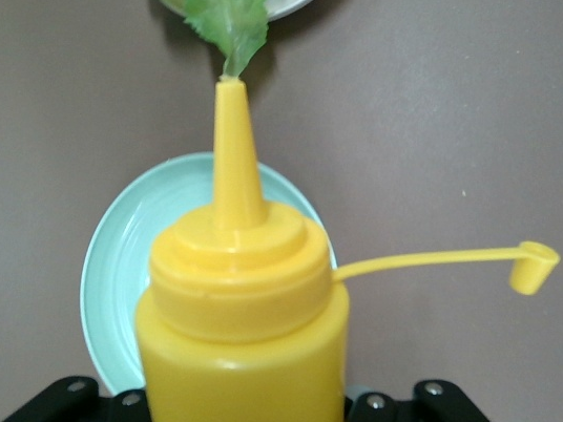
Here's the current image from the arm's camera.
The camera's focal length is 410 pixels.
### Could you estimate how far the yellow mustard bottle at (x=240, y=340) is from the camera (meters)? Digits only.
0.075

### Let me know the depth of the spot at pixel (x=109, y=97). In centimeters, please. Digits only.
35.9

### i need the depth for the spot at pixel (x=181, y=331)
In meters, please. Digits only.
0.078

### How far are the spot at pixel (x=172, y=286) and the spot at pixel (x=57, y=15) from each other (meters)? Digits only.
0.416

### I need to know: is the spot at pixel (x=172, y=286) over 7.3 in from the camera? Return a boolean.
False

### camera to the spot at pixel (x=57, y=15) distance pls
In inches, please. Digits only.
15.2

